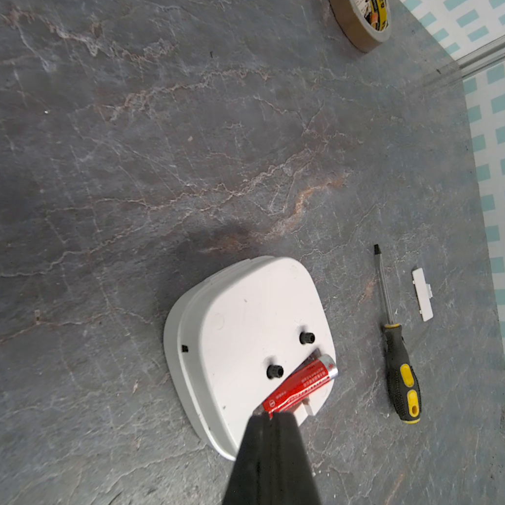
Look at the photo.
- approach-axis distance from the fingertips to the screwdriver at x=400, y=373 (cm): 15.9
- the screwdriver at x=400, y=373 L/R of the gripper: right
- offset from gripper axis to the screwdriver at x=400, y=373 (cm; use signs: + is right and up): (12.4, -14.3)
